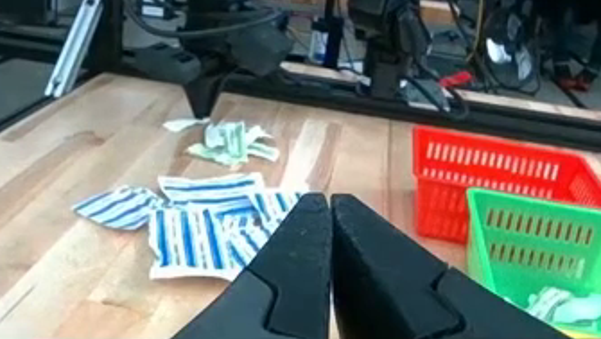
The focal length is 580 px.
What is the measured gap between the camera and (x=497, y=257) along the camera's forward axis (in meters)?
0.442

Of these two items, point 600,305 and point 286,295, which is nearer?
point 286,295

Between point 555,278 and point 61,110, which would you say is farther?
point 61,110

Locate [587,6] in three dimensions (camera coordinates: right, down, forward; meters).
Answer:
(1.733, -0.987, 3.495)

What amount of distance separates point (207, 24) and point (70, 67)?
211mm

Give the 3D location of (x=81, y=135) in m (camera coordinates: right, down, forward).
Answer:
(-0.214, -0.034, 0.567)

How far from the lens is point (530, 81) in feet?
11.499

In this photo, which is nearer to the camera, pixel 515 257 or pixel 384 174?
pixel 515 257

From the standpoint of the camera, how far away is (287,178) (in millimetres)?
542

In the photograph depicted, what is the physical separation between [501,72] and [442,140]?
10.586 feet

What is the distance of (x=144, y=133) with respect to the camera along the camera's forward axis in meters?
0.590

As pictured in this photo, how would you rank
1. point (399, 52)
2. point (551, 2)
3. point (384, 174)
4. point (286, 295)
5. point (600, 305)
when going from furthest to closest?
1. point (551, 2)
2. point (399, 52)
3. point (384, 174)
4. point (600, 305)
5. point (286, 295)

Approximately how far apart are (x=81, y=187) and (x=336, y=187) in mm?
219

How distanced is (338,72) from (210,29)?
0.975 feet

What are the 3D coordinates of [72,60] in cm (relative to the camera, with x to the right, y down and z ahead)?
(-26.7, -12.8, 67.2)

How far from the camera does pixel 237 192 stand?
491 millimetres

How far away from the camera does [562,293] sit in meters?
0.415

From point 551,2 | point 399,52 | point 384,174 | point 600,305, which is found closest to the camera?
point 600,305

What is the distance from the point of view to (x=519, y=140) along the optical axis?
0.723 metres

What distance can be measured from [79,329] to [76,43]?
44.2cm

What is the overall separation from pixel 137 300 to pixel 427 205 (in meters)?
0.236

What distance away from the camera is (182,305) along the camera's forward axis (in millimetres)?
363

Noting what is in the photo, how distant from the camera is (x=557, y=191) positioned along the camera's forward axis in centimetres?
53.1
